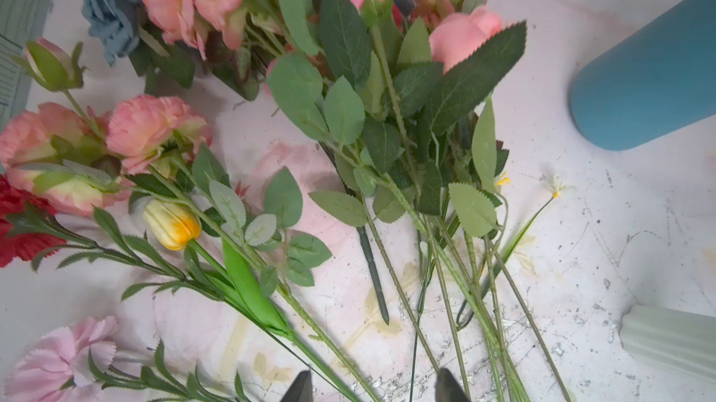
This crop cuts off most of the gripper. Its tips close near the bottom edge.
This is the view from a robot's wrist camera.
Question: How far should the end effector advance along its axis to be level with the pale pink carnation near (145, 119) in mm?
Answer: 150

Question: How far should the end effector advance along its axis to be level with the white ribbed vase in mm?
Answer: 116

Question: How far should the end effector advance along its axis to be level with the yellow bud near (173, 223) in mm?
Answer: 143

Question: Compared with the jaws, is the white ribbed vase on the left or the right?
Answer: right

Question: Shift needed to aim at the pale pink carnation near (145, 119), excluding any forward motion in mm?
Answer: left 163 and up 60

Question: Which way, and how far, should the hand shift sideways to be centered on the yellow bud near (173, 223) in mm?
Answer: left 162

